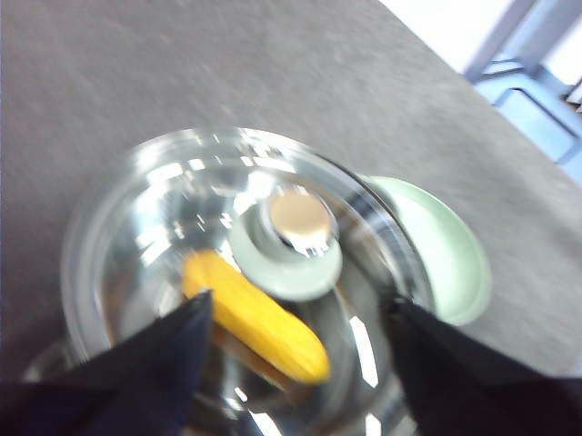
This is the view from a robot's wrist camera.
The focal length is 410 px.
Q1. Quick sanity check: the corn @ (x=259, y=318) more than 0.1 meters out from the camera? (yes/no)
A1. yes

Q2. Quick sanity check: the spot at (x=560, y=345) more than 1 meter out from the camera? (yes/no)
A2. no

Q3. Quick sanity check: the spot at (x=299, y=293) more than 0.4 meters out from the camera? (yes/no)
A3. no

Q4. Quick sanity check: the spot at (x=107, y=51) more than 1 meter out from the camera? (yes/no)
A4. no

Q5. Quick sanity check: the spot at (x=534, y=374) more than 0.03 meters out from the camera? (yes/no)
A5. yes

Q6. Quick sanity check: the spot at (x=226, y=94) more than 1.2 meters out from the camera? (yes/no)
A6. no

